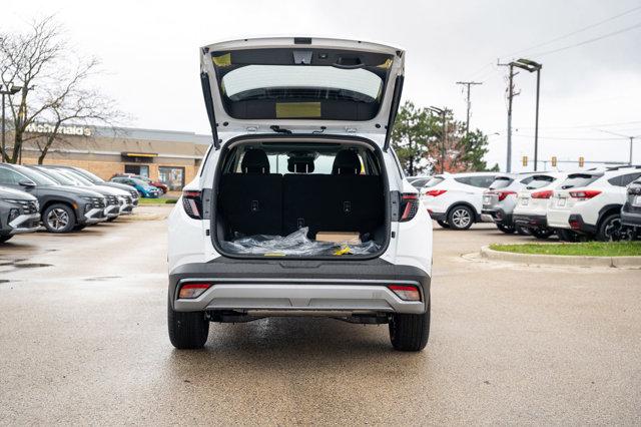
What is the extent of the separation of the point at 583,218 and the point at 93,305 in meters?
9.47

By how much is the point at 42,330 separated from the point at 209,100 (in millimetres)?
2643

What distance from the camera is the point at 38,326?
6.61 meters

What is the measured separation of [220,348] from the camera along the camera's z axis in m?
5.84

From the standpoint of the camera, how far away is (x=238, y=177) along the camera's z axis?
6223mm

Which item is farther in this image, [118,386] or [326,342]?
[326,342]

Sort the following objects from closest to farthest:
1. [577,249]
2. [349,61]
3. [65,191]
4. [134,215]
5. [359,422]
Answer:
[359,422]
[349,61]
[577,249]
[65,191]
[134,215]

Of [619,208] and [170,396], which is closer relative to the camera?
[170,396]

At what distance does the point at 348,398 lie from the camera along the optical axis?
14.7 feet

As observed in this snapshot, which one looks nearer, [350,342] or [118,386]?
[118,386]

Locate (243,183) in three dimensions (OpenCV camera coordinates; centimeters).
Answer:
(-65, -25, 625)

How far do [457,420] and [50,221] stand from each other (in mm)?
15558

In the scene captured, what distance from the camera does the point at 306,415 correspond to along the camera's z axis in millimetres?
4133

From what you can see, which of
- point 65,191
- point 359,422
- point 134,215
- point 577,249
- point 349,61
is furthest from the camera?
point 134,215

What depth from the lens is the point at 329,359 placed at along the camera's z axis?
5.52m

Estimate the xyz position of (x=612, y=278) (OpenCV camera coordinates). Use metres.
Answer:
(3.96, 0.88, 9.95)

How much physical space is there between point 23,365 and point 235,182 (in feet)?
7.14

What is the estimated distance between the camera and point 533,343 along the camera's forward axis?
6.07 m

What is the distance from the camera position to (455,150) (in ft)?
234

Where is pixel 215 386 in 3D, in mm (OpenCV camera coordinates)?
(-673, 1110, 4719)

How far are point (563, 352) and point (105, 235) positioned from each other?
13908 mm

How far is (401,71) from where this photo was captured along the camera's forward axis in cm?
532

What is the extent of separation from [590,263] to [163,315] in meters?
6.87
